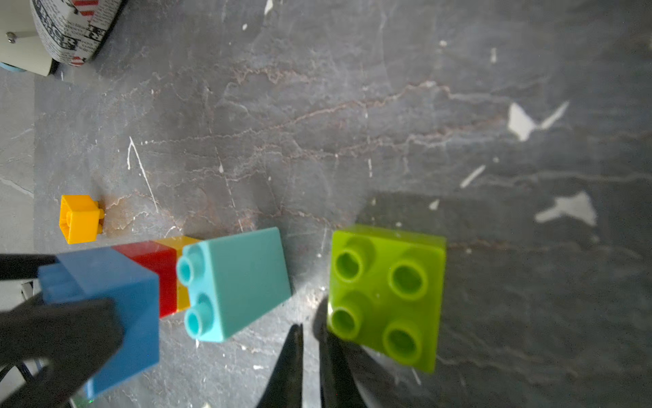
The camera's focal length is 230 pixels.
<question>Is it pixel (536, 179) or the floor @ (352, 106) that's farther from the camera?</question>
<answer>the floor @ (352, 106)</answer>
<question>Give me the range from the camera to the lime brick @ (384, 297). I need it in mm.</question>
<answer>63 millimetres</answer>
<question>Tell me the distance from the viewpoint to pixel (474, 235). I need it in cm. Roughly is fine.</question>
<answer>7 centimetres</answer>
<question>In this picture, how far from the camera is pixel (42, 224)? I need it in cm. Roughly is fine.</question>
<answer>35 centimetres</answer>
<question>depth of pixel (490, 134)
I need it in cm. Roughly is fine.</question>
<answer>7 centimetres</answer>
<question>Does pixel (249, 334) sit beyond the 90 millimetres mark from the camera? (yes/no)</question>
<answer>yes</answer>
